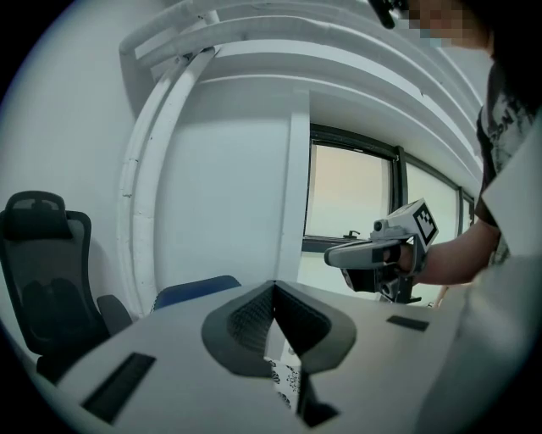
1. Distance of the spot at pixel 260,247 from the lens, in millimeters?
579 millimetres
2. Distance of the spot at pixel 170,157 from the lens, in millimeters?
593 millimetres
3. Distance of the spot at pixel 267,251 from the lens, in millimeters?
578 millimetres
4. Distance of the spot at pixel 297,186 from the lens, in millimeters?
555 millimetres
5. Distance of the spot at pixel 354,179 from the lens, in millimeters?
905 millimetres
